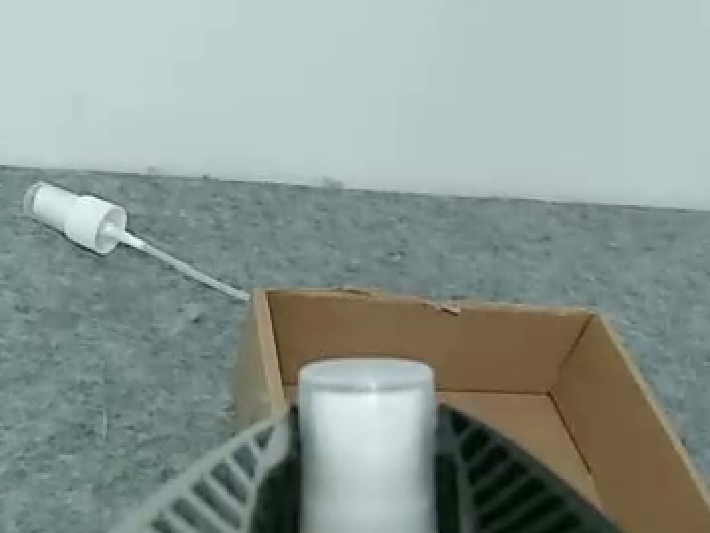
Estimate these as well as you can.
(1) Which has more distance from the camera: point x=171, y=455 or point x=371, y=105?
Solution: Point x=371, y=105
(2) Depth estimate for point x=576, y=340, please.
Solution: Roughly 49.0 cm
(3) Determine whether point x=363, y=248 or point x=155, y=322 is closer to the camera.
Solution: Point x=155, y=322
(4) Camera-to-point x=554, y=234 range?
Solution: Roughly 65.4 cm
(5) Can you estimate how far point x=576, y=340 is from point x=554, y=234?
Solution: Roughly 17.8 cm
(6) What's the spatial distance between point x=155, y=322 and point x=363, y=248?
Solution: Roughly 15.7 cm
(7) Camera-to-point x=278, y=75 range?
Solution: Roughly 60.5 cm
